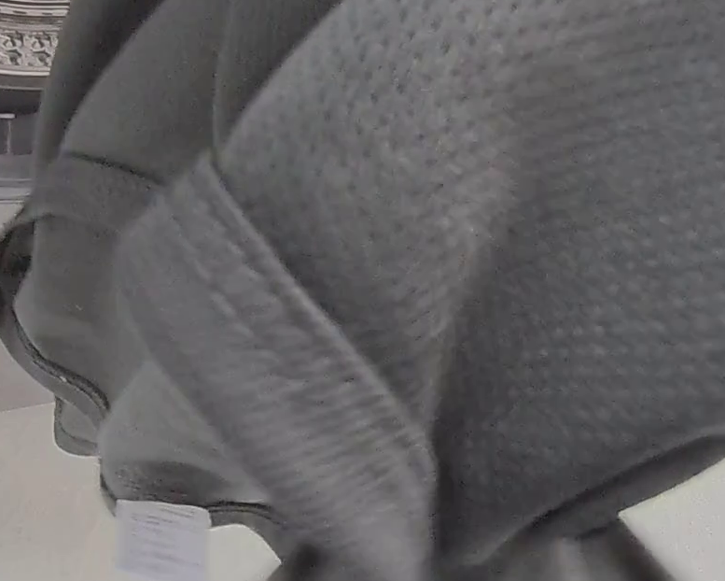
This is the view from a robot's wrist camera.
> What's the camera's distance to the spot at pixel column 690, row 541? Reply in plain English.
About 0.778m from the camera.
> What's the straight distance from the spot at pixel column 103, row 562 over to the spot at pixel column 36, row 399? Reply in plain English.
The distance is about 0.154m.
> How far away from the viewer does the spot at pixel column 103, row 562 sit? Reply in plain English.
I'd say 0.397m.
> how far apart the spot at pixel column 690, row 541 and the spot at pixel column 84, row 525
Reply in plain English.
Roughly 0.973m in a straight line.
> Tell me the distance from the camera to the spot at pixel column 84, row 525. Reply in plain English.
Depth: 0.407m.
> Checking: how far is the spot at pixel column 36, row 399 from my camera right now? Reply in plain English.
I'd say 0.425m.
